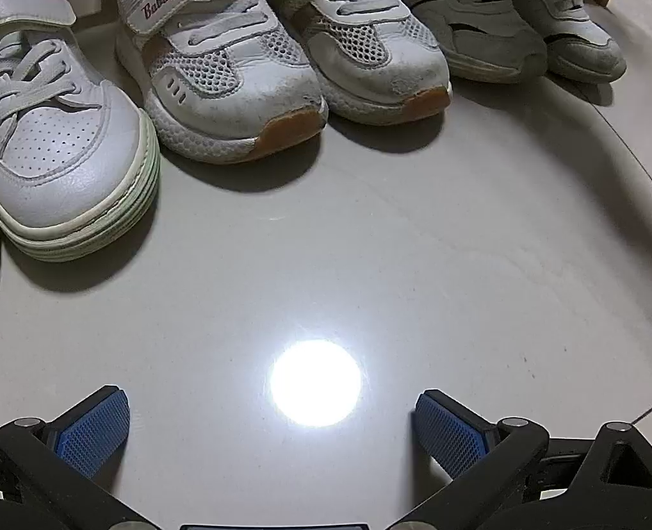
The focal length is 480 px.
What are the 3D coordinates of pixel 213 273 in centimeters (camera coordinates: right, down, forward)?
(-4.3, 0.3, 18.1)

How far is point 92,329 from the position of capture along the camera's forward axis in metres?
0.16

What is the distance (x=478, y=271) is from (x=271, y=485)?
117mm

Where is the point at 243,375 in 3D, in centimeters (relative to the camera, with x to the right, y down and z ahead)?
(-2.8, 3.8, 16.2)

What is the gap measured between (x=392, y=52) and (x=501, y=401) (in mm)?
154

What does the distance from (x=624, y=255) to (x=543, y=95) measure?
0.12 m

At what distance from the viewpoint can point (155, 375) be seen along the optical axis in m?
0.16

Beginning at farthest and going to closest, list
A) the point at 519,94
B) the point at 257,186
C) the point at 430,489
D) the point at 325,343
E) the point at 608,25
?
the point at 608,25 → the point at 519,94 → the point at 257,186 → the point at 325,343 → the point at 430,489

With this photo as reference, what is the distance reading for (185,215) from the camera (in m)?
0.19

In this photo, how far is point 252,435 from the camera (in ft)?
0.50

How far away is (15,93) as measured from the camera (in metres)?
0.16

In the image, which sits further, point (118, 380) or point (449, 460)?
point (118, 380)

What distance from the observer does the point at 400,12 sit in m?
0.21

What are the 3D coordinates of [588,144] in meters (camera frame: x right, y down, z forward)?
(0.157, -0.071, 0.249)

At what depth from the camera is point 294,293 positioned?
0.18 meters

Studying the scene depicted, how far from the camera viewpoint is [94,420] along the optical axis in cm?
10.6

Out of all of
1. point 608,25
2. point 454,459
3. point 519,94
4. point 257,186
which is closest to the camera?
point 454,459

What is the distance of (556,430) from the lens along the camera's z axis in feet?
0.53

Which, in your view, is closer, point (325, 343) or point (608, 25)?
point (325, 343)

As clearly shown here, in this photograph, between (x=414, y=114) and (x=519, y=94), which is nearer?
(x=414, y=114)

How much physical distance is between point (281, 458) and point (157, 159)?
128 mm

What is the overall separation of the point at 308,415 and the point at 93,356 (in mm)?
80

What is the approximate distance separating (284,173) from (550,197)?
131 mm
